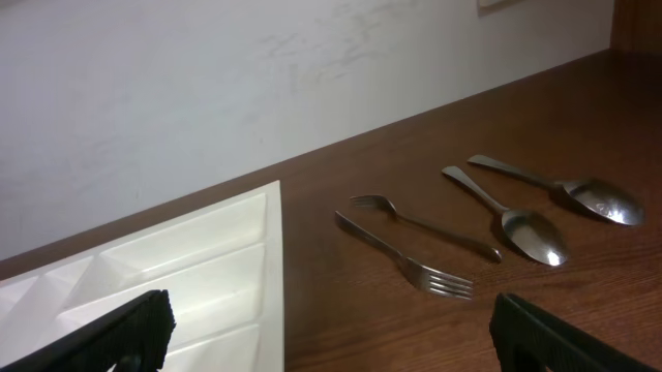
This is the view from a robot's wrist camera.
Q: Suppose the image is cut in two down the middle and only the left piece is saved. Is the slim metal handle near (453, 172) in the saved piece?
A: No
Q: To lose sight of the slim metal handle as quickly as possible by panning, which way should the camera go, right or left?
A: Left
